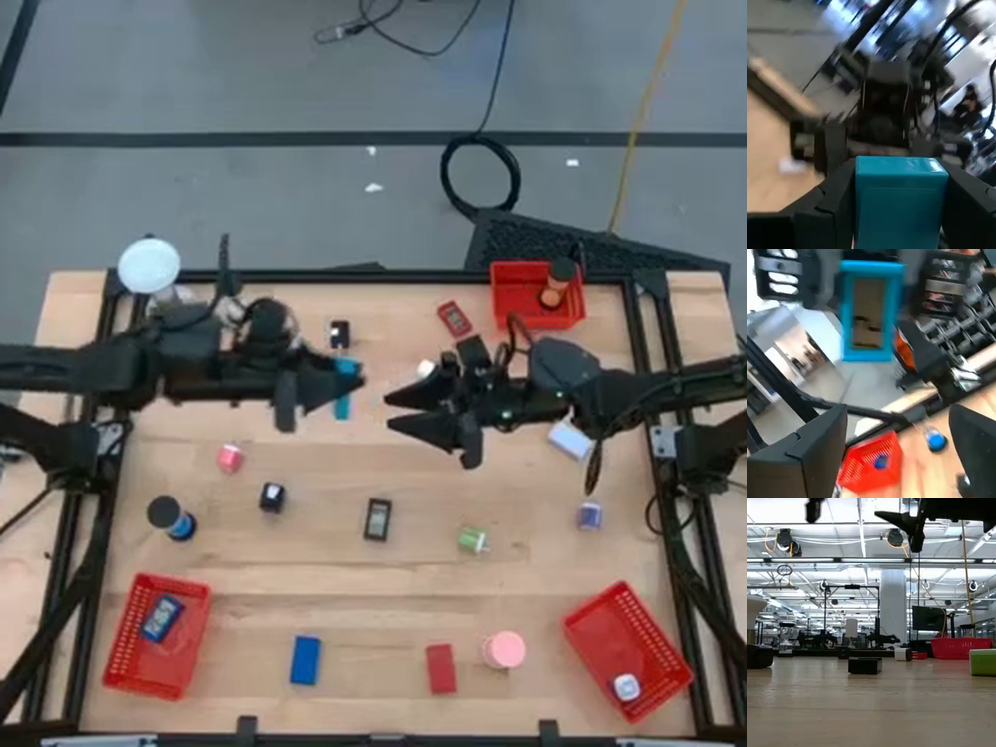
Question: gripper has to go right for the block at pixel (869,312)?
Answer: Nope

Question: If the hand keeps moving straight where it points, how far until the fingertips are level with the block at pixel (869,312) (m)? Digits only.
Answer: 0.056

